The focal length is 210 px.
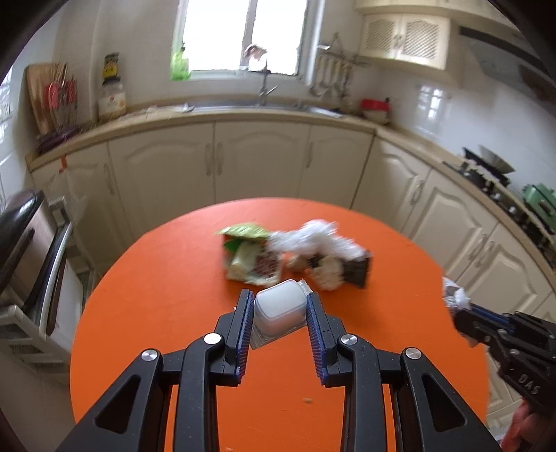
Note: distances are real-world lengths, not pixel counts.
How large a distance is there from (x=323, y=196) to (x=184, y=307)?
1084 millimetres

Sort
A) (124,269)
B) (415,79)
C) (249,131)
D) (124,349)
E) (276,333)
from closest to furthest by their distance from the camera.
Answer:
(276,333), (124,349), (124,269), (249,131), (415,79)

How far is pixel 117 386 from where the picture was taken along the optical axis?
0.047 meters

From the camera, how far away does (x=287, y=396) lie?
16.6 centimetres

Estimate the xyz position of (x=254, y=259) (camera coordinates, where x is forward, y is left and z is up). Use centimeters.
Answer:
(25.7, 2.9, -1.8)

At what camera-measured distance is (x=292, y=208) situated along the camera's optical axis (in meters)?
0.394

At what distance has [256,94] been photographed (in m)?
1.132

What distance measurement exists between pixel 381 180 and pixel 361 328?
1.089 meters

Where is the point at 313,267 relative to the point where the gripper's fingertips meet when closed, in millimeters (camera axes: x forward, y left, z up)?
(133, -40, 7)

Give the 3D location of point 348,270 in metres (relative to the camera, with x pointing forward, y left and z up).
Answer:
(0.253, -0.080, -0.030)

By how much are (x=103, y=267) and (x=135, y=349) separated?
3.237ft

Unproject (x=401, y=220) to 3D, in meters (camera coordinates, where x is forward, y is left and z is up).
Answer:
(1.049, -0.641, 0.126)

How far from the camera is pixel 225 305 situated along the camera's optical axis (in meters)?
0.233

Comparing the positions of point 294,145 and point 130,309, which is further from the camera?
point 294,145

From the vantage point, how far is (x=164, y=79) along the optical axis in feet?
2.813

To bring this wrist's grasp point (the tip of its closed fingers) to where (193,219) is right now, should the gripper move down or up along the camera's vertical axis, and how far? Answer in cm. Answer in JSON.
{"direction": "up", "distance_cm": 7.4}

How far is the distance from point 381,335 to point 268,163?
0.847 m

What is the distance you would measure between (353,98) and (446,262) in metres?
1.354

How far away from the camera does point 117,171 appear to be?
0.638 m

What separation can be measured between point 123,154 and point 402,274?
2.936 ft

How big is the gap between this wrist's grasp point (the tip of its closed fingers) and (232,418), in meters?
0.120

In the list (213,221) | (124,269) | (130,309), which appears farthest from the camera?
(213,221)

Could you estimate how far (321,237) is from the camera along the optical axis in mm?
242

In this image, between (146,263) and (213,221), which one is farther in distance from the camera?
(213,221)

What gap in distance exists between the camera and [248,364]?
186mm

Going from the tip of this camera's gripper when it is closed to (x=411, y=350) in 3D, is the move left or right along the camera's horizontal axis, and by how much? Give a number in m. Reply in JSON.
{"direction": "right", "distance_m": 0.052}

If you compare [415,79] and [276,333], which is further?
[415,79]
